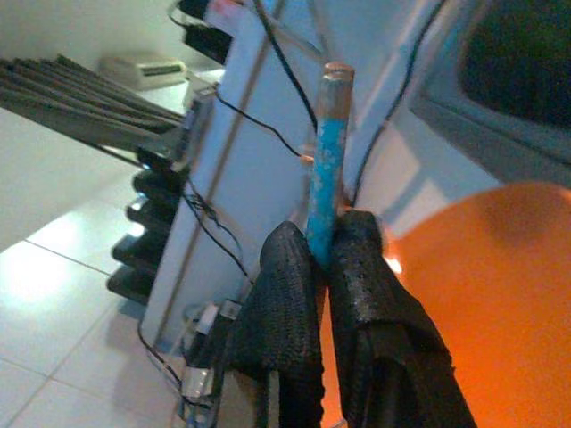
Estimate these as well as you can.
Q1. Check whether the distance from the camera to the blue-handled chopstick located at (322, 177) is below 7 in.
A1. yes

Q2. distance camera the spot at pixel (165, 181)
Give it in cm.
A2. 62.0 cm

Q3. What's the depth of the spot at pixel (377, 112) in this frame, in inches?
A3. 19.1 in

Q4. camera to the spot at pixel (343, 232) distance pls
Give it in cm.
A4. 9.3 cm

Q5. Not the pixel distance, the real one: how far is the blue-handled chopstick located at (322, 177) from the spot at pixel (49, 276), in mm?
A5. 903 mm

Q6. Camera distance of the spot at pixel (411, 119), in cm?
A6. 39.3 cm

